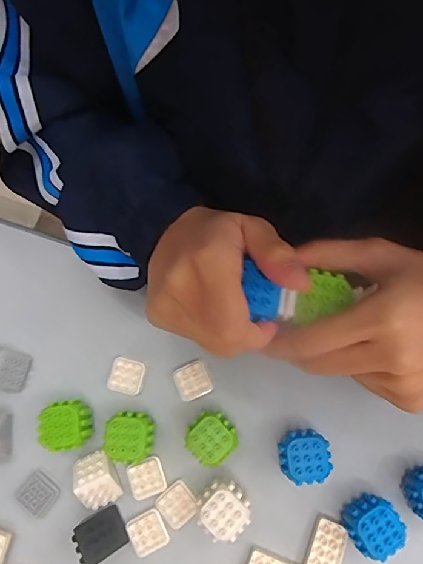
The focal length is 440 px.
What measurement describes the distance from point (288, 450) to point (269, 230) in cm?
18.0

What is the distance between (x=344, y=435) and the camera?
0.357 metres

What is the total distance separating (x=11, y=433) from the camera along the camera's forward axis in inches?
14.42

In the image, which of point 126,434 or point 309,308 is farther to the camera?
point 126,434

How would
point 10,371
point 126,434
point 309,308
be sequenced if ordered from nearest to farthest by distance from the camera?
point 309,308
point 126,434
point 10,371

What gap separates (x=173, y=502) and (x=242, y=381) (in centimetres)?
10.8

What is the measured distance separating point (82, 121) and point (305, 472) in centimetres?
31.5

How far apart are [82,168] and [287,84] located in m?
0.166

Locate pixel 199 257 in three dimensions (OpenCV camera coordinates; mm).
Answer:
(-6, -13, 229)

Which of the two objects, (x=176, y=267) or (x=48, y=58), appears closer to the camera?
(x=176, y=267)

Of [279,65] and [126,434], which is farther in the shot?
[126,434]

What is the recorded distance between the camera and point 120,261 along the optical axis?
1.086ft

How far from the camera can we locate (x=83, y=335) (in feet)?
1.246

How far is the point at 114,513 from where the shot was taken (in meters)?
0.345

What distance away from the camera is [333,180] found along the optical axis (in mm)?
245

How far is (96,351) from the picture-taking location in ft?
1.238

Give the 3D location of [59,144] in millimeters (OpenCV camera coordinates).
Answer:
(-117, -106, 339)

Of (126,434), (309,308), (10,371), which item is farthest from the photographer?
(10,371)

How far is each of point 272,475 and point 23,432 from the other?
0.686ft

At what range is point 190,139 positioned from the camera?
0.281m

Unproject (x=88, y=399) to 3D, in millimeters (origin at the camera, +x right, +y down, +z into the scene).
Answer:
(-103, 98, 370)

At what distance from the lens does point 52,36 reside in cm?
31.3

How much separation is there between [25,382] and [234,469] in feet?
0.624
